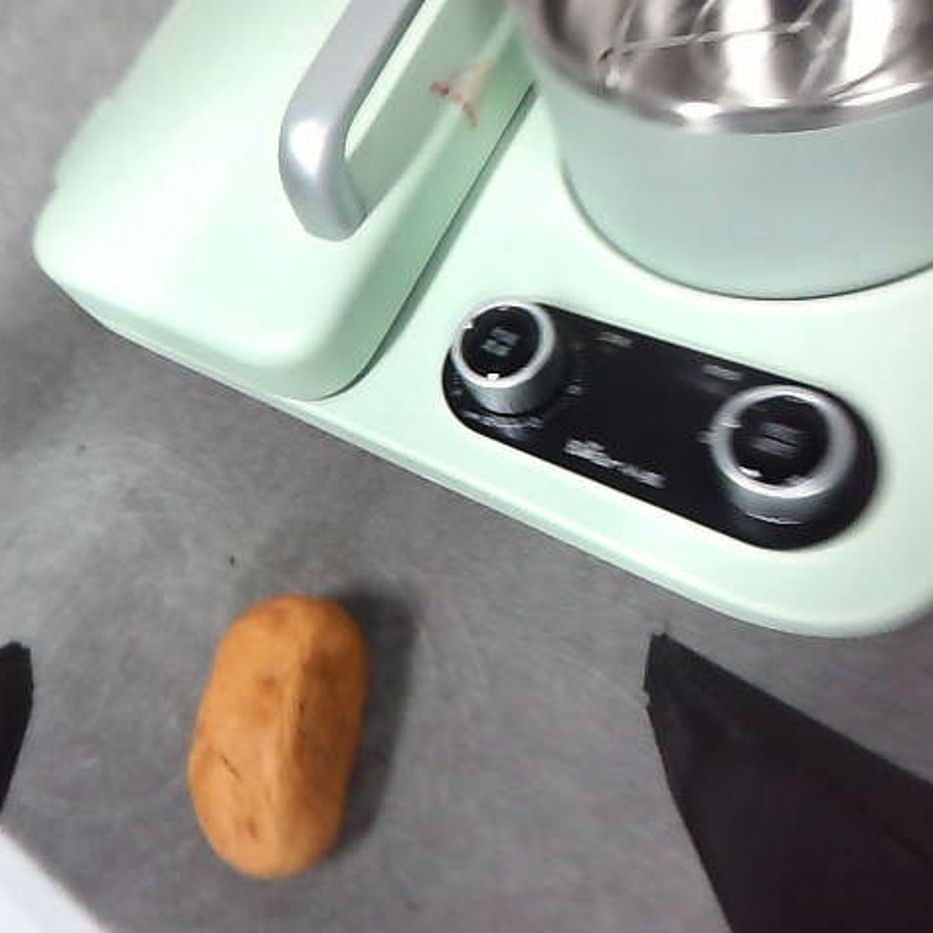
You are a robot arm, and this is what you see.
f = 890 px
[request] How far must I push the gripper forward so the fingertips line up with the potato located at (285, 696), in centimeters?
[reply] 14.4 centimeters
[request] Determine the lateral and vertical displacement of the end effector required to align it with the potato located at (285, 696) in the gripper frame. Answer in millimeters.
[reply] left by 18 millimeters; down by 110 millimeters
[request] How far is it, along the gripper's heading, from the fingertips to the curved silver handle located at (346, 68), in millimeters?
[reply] 208 millimeters
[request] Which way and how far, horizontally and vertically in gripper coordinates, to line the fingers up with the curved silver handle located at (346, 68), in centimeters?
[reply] right by 0.2 centimeters; up by 8.4 centimeters
